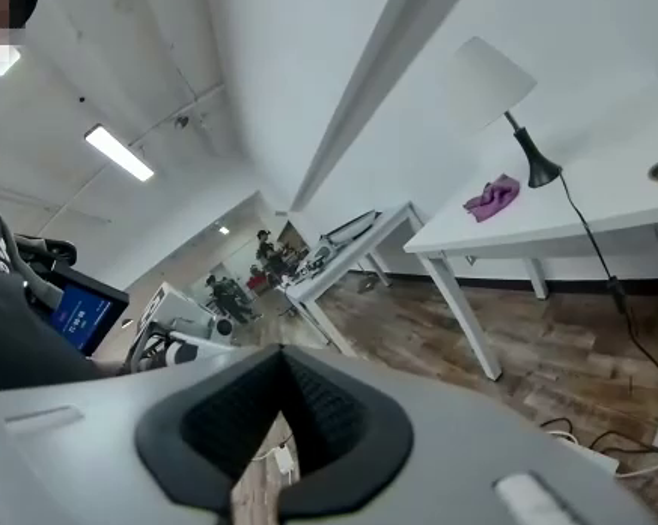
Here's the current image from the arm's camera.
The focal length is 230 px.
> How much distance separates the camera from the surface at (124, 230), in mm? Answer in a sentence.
From the lens, the surface at (124, 230) is about 2841 mm away.
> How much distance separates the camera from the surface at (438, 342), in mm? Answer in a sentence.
From the lens, the surface at (438, 342) is about 1315 mm away.
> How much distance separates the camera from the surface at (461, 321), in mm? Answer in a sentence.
From the lens, the surface at (461, 321) is about 821 mm away.
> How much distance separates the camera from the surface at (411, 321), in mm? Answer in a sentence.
From the lens, the surface at (411, 321) is about 1667 mm away.
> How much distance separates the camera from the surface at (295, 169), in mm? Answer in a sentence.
From the lens, the surface at (295, 169) is about 2191 mm away.
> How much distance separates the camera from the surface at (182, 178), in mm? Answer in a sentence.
From the lens, the surface at (182, 178) is about 3126 mm away.
